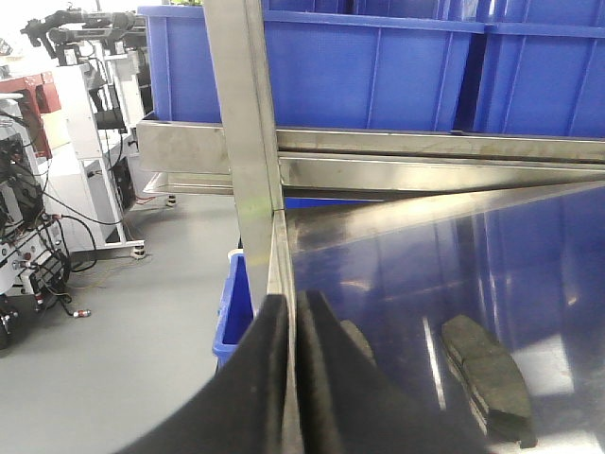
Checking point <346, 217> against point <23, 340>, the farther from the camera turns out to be point <23, 340>.
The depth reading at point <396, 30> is 64cm.
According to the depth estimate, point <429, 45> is 65cm from the camera.
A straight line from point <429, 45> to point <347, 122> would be 15cm long.
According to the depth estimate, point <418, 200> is 62cm from the camera.
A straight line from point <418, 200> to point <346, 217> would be 10cm long.
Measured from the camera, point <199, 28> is 63cm away.
